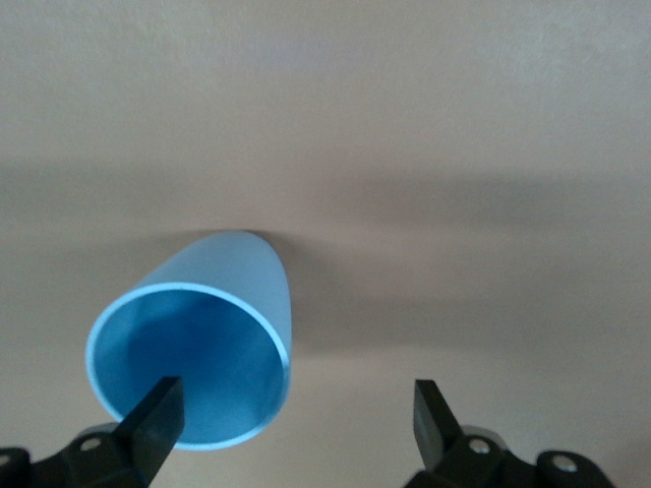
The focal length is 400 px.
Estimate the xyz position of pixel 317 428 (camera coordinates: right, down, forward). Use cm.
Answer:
(-0.8, 13.8, 29.5)

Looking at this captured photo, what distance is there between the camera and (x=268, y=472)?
309 mm

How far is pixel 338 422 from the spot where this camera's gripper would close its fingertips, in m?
0.15

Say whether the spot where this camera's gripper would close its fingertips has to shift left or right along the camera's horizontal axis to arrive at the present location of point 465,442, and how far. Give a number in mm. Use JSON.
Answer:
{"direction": "right", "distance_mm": 48}

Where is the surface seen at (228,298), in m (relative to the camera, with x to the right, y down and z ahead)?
(-0.036, 0.019, 0.142)

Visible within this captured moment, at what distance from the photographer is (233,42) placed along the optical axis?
207 millimetres

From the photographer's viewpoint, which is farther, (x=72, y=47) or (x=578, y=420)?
(x=578, y=420)

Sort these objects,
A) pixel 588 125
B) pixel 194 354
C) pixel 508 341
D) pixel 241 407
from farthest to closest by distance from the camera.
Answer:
pixel 508 341, pixel 588 125, pixel 194 354, pixel 241 407

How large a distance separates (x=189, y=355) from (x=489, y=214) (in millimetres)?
191

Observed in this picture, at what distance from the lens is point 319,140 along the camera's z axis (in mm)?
225

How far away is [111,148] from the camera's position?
8.78 inches

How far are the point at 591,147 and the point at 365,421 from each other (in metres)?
0.24

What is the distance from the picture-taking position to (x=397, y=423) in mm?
295

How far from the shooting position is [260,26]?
204mm

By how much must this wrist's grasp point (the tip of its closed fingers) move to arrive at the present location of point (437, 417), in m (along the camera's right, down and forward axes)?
(0.044, -0.007, -0.045)

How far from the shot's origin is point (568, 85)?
0.22m

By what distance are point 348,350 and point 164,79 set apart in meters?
0.20

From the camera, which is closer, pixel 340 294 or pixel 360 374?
pixel 340 294

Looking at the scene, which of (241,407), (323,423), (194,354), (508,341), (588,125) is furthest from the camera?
(323,423)

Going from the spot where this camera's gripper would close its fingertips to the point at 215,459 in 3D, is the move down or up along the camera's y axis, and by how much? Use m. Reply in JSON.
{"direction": "down", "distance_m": 0.106}

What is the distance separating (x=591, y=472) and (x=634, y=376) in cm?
25.7

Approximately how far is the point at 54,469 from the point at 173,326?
10.8cm

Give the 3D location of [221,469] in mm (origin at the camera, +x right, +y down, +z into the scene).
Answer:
(-84, 176, 307)

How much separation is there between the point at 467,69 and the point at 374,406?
0.23m

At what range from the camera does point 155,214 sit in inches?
9.31

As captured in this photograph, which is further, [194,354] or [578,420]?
[578,420]

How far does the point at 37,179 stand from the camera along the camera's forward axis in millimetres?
228
